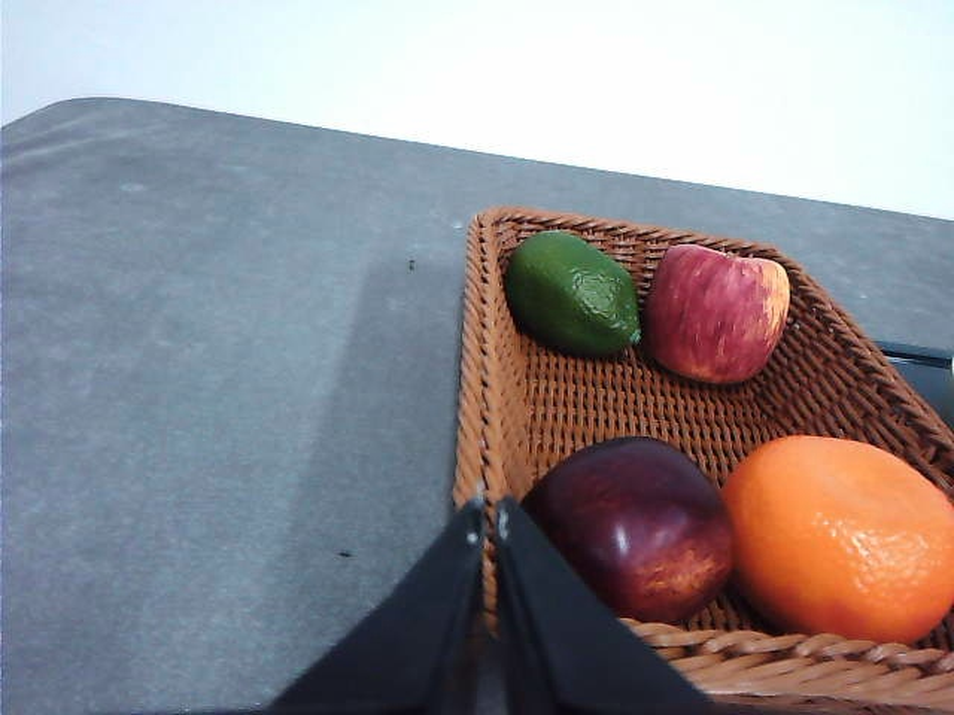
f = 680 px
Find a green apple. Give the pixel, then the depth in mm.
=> I'd need a view that shows the green apple, and this one doesn't.
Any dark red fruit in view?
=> yes
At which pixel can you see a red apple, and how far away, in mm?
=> x=714, y=310, 332 mm
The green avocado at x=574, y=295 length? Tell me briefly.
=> Probably 83 mm.
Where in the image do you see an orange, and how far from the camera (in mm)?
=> x=842, y=535, 208 mm
